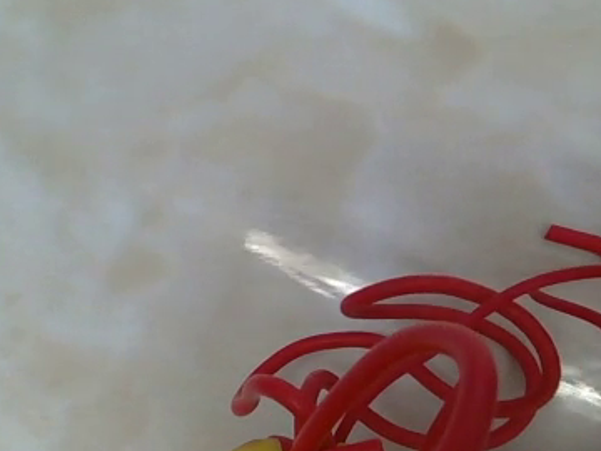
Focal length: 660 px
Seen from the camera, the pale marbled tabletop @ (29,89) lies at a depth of 15 cm.
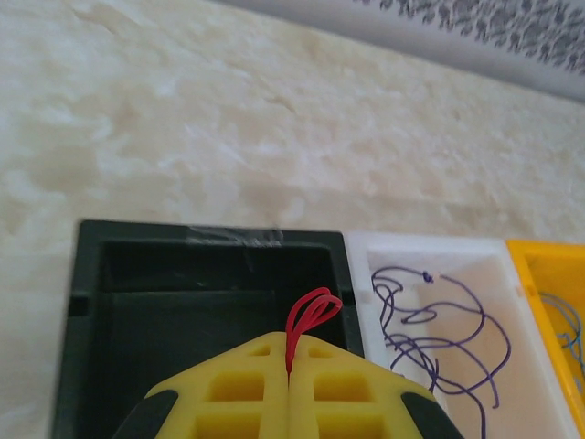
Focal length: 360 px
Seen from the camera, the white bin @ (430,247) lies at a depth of 20 cm.
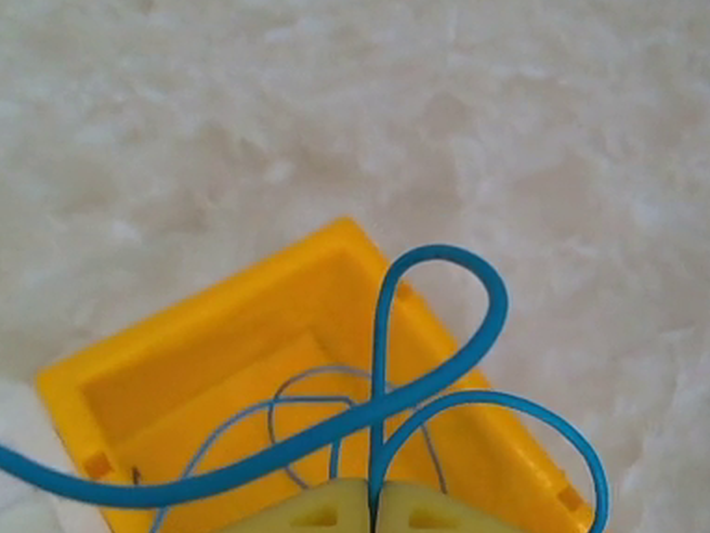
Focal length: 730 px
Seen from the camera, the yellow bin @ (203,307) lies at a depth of 24 cm.
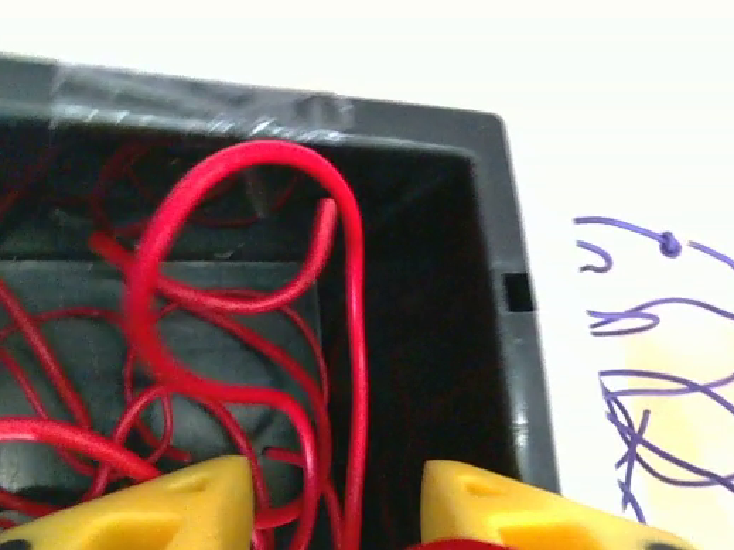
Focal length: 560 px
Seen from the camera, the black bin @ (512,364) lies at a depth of 10 cm.
